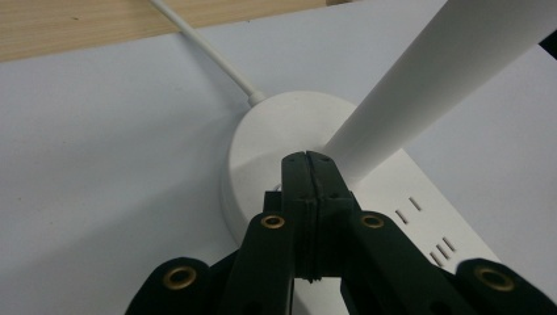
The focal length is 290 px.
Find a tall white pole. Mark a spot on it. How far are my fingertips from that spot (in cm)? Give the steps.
Where the fingertips would meet: at (302, 176), depth ≈ 11.4 cm
Tall white pole: at (480, 32), depth ≈ 6.3 cm
Forward = object depth − fingertip depth = 6.3 − 11.4 = -5.1 cm
Right of the fingertips ≈ 3.6 cm
Down from the fingertips ≈ -3.6 cm
Straight-line distance = √(forward² + right² + down²) = √((-5.1)² + 3.6² + (-3.6)²) = 7.2 cm
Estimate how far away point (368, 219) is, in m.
0.074
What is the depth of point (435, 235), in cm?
13.8
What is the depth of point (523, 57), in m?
0.344
